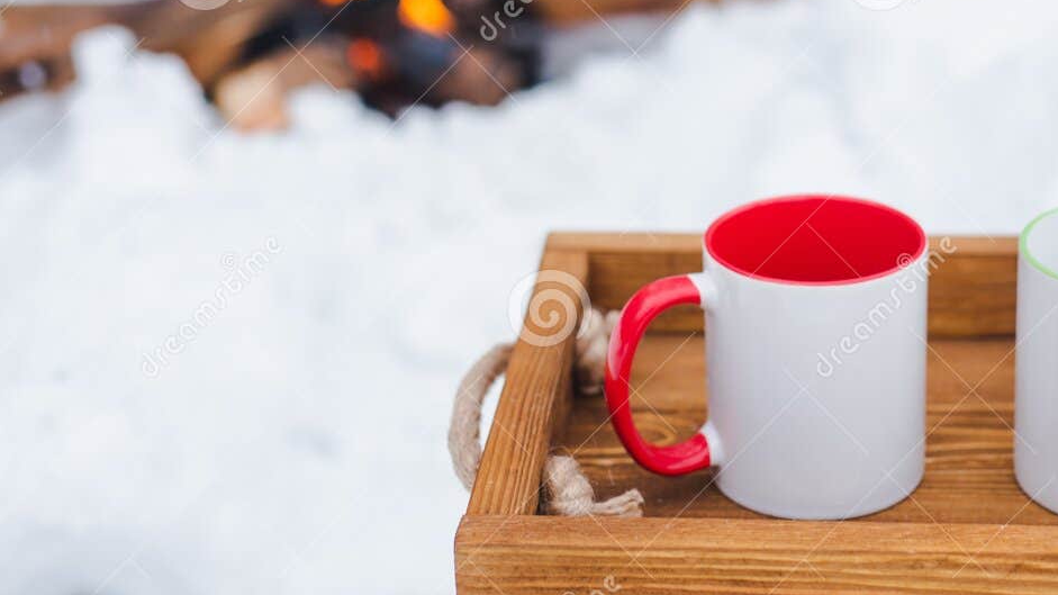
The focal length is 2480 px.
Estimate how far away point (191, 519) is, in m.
1.05
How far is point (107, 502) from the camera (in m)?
1.06
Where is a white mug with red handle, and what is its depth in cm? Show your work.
Location: (798, 358)
Opposite edges: (769, 512), (826, 196)
Span in the image = √((826 − 769)² + (512 − 196)²) = 321 px
Physical span ≈ 11.9 cm
Depth = focal length × physical span / span in the image = 2480 × 11.9 / 321 = 91.9 cm
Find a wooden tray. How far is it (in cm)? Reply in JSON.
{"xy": [982, 530], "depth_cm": 87.1}
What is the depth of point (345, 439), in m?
1.11
